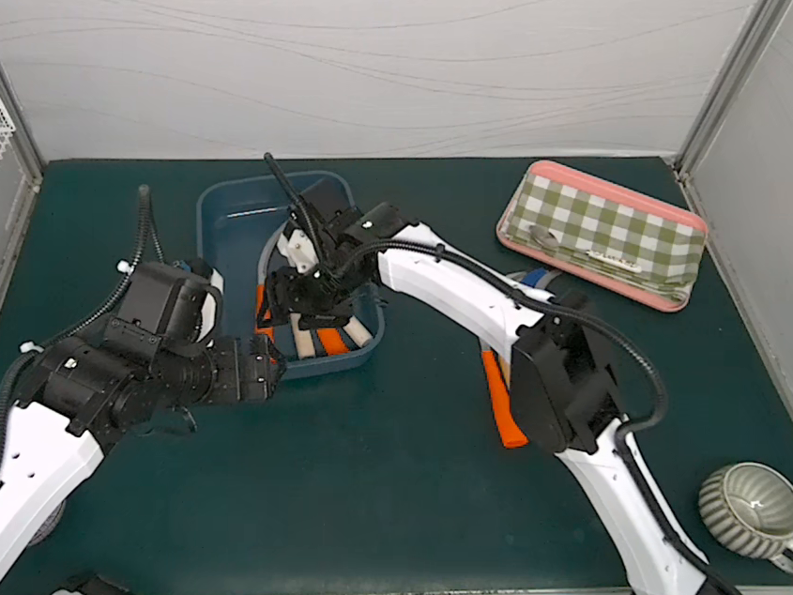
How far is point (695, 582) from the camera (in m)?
0.66
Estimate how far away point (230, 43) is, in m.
1.10
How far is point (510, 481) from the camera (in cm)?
89.0
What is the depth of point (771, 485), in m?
0.82
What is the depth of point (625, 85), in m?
1.17
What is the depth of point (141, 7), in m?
1.03
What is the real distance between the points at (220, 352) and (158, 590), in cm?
34.4
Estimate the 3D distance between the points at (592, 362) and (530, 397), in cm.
6.7
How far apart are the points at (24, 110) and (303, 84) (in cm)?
47.6
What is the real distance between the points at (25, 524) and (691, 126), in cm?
119.9
